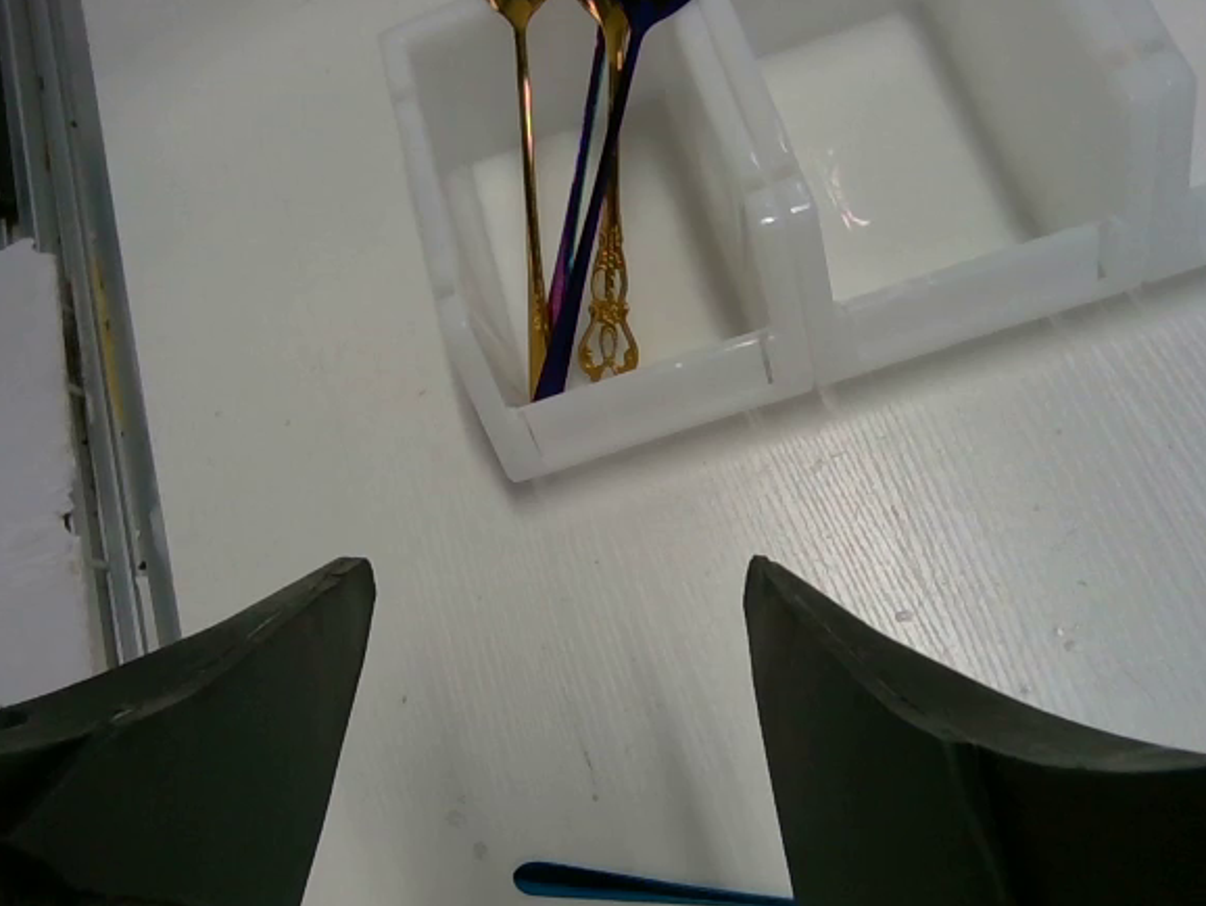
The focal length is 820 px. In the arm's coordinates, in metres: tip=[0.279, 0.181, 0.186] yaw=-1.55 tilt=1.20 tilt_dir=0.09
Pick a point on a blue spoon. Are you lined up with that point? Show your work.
Blue spoon: pixel (545, 879)
Spot straight below the gripper: (654, 669)
Error right in the picture ≈ -0.042 m
Error up in the picture ≈ -0.076 m
Picture right, in the arm's axes = (cos(yaw), sin(yaw)) = (cos(-1.55), sin(-1.55)) = (0.021, -1.000)
Picture up, in the arm's axes = (-sin(yaw), cos(yaw)) = (1.000, 0.021)
Move = error right * picture right + error up * picture up = -0.042 * (0.021, -1.000) + (-0.076) * (1.000, 0.021) = (-0.077, 0.040) m
Goal = tip + move = (0.279, 0.181) + (-0.077, 0.040) = (0.202, 0.221) m
Length of the move = sqrt((-0.077)^2 + 0.040^2) = 0.087 m
Lined up (within 0.02 m)? 0.087 >= 0.02, so no
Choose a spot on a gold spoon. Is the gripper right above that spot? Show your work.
Gold spoon: pixel (597, 353)
Spot straight below the gripper: (654, 669)
Error right in the picture ≈ -0.019 m
Error up in the picture ≈ 0.125 m
Picture right, in the arm's axes = (cos(yaw), sin(yaw)) = (cos(-1.55), sin(-1.55)) = (0.021, -1.000)
Picture up, in the arm's axes = (-sin(yaw), cos(yaw)) = (1.000, 0.021)
Move = error right * picture right + error up * picture up = -0.019 * (0.021, -1.000) + 0.125 * (1.000, 0.021) = (0.125, 0.022) m
Goal = tip + move = (0.279, 0.181) + (0.125, 0.022) = (0.404, 0.203) m
Length of the move = sqrt(0.125^2 + 0.022^2) = 0.127 m
Lined up (within 0.02 m)? 0.127 >= 0.02, so no
